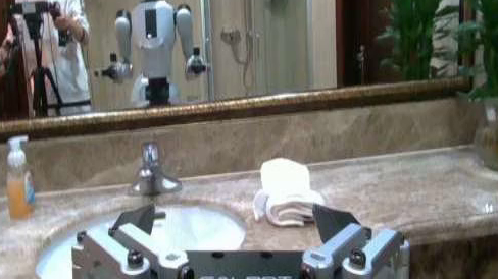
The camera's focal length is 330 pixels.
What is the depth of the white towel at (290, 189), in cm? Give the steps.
Actual size: about 15.2 cm
Edge pixels: (283, 225), (297, 163)
Apparent size = sqrt((297 - 283)^2 + (225 - 163)^2) = 64 px
Depth = focal length * actual size / apparent size = 330 * 15.2 / 64 = 78.4 cm
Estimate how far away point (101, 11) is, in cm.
340.8
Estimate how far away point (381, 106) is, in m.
1.07
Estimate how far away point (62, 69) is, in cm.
208.4
